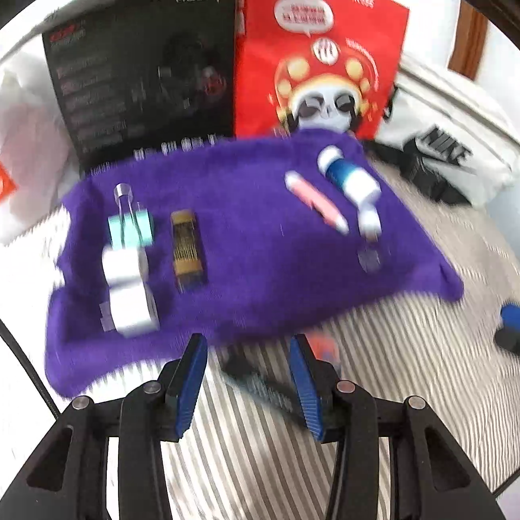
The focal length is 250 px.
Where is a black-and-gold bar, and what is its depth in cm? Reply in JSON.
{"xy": [187, 250], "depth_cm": 19.8}
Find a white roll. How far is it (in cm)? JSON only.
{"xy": [125, 264], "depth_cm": 17.2}
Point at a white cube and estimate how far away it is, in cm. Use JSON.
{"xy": [133, 312], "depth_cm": 15.3}
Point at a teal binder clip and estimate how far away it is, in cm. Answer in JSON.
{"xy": [131, 228], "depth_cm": 20.3}
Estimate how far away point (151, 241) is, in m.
0.21
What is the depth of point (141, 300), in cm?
15.7
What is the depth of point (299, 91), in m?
0.23
